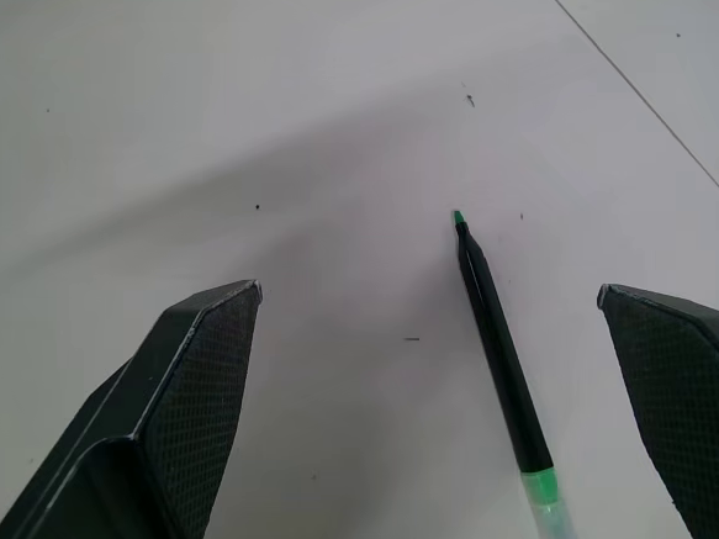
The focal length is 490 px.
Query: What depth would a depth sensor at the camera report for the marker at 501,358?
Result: about 16.3 cm
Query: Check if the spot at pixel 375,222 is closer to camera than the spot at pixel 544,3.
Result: yep
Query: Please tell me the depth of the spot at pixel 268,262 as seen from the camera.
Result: about 16.8 cm
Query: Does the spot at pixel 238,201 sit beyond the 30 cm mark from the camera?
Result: nope
